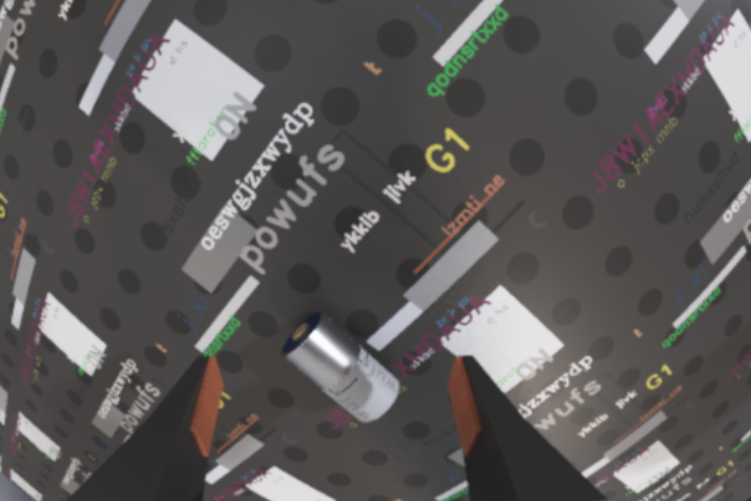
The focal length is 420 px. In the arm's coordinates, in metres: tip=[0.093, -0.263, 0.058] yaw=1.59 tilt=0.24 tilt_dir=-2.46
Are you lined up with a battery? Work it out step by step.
Battery: pixel (340, 367)
Where the gripper would land: (352, 297)
Error right in the image ≈ -0.002 m
Error up in the image ≈ -0.021 m
Image right, in the arm's axes = (cos(yaw), sin(yaw)) = (cos(1.59), sin(1.59)) = (-0.019, 1.000)
Image up, in the arm's axes = (-sin(yaw), cos(yaw)) = (-1.000, -0.019)
Move = error right · image right + error up · image up = -0.002 · (-0.019, 1.000) + (-0.021) · (-1.000, -0.019) = (0.021, -0.002) m
Target = tip + move = (0.093, -0.263) + (0.021, -0.002) = (0.114, -0.265) m
Length of the move = √(0.021² + (-0.002)²) = 0.021 m
Lined up (within 0.02 m)? 0.021 ≥ 0.02, so no
